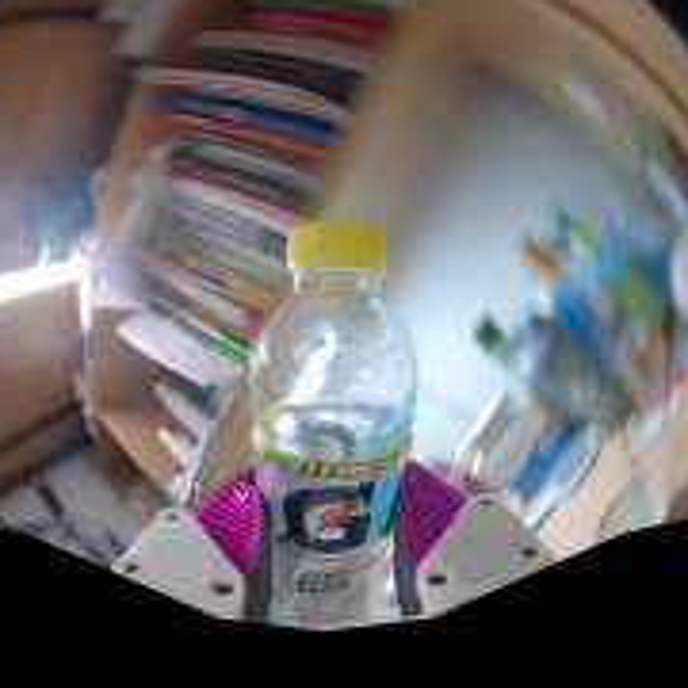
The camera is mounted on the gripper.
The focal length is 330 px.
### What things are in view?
A capped bottle between gripper fingers, a row of books or papers, and blurry clutter on the right.

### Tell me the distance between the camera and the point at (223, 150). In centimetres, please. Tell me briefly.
The point at (223, 150) sits about 35.7 cm away.

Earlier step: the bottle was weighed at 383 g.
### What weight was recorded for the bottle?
383 g

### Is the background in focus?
No, the background is blurry, while the bottle is clearer.

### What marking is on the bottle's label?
A large G with an orange lightning bolt

